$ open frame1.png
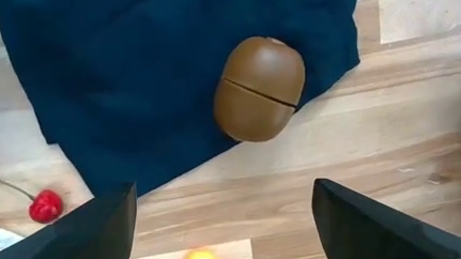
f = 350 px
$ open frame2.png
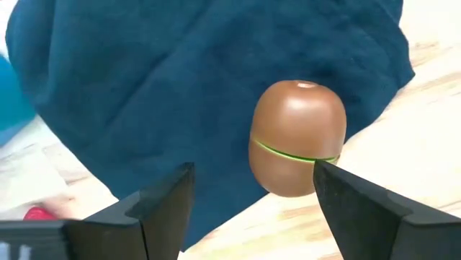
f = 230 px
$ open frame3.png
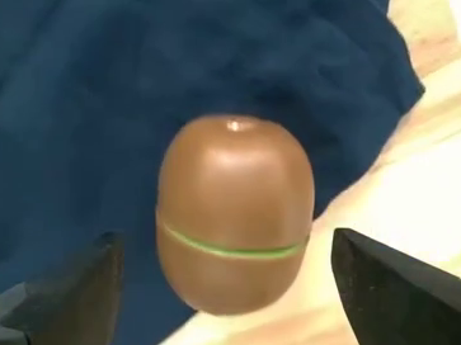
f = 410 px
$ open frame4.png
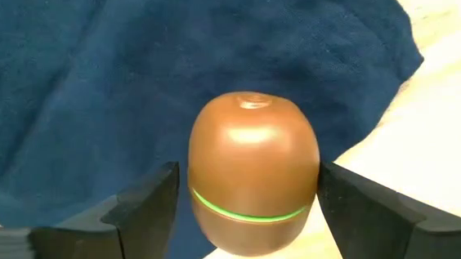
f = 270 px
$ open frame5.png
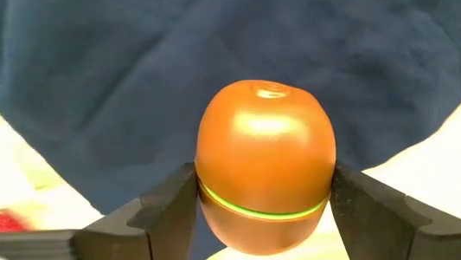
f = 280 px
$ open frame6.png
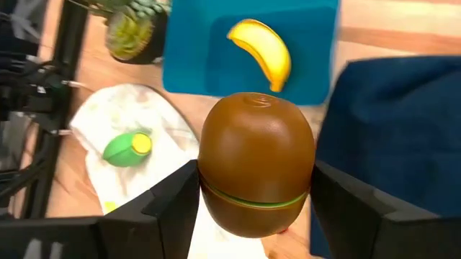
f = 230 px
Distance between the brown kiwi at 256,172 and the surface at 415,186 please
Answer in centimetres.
about 19.8 cm

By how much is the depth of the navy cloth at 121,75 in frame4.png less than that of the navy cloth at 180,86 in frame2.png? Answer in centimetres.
3.8 cm

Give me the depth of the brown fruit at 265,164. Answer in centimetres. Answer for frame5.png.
about 8.3 cm

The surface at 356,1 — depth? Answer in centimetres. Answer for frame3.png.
about 13.7 cm

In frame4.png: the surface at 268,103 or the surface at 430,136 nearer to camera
the surface at 268,103

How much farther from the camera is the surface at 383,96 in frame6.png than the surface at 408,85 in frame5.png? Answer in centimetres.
7.7 cm

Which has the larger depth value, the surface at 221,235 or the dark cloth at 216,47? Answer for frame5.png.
the dark cloth at 216,47

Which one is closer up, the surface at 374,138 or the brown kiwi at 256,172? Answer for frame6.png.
the brown kiwi at 256,172

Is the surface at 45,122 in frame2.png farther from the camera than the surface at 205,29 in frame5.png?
yes

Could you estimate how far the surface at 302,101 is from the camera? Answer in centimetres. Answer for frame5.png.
about 8.9 cm

